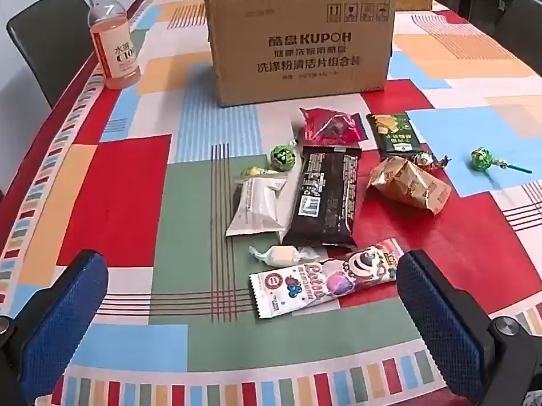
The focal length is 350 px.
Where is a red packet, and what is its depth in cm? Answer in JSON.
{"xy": [332, 126], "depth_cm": 37.9}
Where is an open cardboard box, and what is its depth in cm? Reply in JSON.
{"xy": [299, 39], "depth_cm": 39.9}
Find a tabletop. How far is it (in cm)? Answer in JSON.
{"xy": [119, 199], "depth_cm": 34.4}
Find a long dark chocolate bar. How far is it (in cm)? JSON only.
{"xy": [325, 196], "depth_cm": 30.9}
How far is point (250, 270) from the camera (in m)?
0.273
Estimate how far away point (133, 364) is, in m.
0.213
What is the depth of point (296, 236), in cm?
28.0
